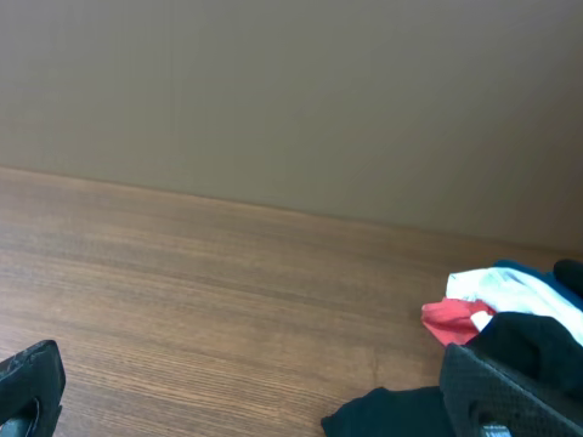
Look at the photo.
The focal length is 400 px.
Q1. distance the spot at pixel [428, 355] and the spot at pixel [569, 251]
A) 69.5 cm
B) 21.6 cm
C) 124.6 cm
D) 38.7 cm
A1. D) 38.7 cm

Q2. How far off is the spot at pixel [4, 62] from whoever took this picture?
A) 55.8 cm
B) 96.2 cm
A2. A) 55.8 cm

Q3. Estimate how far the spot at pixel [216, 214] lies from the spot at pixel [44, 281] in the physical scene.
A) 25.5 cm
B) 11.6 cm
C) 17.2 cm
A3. A) 25.5 cm

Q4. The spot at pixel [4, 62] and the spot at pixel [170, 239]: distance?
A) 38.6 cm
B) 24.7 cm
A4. A) 38.6 cm

